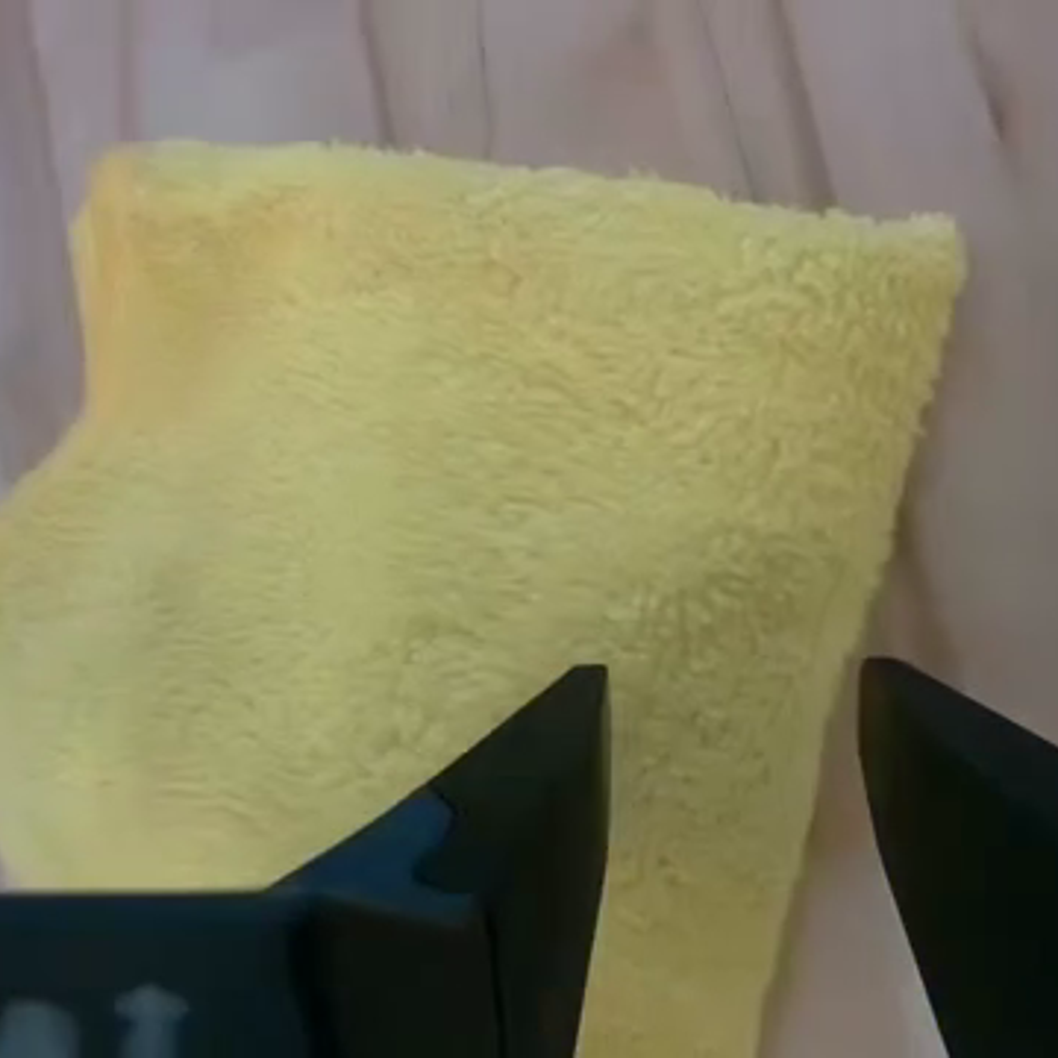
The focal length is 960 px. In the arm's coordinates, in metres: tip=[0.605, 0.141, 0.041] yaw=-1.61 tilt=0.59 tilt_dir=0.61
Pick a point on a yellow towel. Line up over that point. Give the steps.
Yellow towel: pixel (486, 445)
Spot straight below the gripper: (766, 699)
Error right in the picture ≈ -0.037 m
Error up in the picture ≈ 0.036 m
Picture right, in the arm's axes = (cos(yaw), sin(yaw)) = (cos(-1.61), sin(-1.61)) = (-0.039, -0.999)
Picture up, in the arm's axes = (-sin(yaw), cos(yaw)) = (0.999, -0.039)
Move = error right × picture right + error up × picture up = -0.037 × (-0.039, -0.999) + 0.036 × (0.999, -0.039) = (0.037, 0.036) m
Target = tip + move = (0.605, 0.141) + (0.037, 0.036) = (0.642, 0.177) m
Length of the move = √(0.037² + 0.036²) = 0.052 m
Lined up to begin with (within 0.02 m)? 0.052 ≥ 0.02, so no
